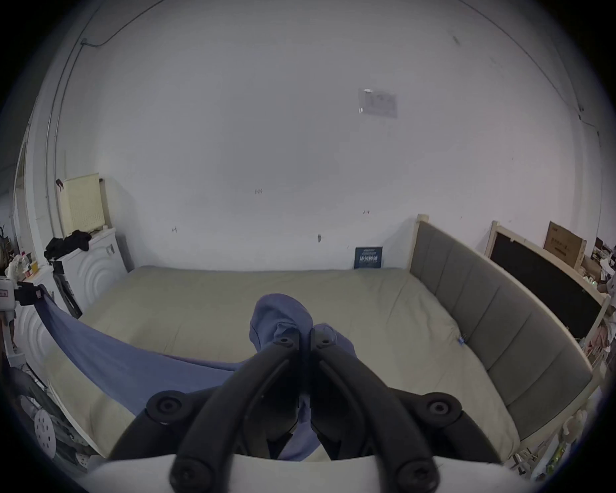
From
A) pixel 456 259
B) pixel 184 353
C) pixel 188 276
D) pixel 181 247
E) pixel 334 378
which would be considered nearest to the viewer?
pixel 334 378

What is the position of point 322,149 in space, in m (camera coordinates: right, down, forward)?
(0.076, -0.515, 0.917)

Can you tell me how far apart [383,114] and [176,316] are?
4.817 ft

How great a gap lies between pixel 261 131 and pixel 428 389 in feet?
4.288

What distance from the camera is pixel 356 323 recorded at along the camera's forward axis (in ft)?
2.259

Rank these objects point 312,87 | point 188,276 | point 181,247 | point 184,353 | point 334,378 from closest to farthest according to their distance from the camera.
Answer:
point 334,378 → point 184,353 → point 312,87 → point 188,276 → point 181,247

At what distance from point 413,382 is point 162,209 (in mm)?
1588

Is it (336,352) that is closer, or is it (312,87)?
(336,352)

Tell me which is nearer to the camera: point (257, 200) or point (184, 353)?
point (184, 353)

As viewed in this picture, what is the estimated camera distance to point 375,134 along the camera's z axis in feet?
2.870

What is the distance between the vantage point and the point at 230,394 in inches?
1.90

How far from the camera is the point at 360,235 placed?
1094 millimetres

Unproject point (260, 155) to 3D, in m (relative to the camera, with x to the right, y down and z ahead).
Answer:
(-0.258, -0.490, 0.928)

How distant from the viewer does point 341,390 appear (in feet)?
0.190

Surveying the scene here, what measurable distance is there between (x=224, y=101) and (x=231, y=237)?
2.692ft

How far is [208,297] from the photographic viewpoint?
0.841m

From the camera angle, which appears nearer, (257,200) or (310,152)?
(310,152)

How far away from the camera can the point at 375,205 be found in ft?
3.362

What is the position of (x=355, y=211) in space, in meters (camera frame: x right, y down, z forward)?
(0.272, -0.200, 1.042)

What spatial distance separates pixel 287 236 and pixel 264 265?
0.244 meters

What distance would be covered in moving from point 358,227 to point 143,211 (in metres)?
1.509

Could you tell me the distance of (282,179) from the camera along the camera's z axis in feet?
3.213

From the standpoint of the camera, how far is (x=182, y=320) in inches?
26.43
